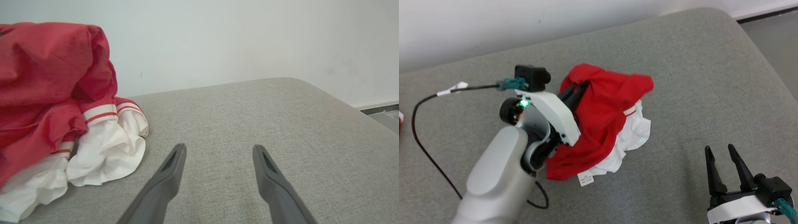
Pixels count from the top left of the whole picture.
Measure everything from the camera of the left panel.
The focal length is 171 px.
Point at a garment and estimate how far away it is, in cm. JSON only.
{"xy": [41, 69], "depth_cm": 13.8}
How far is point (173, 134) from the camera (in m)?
0.239
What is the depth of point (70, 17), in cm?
43.3
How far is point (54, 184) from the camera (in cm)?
15.6
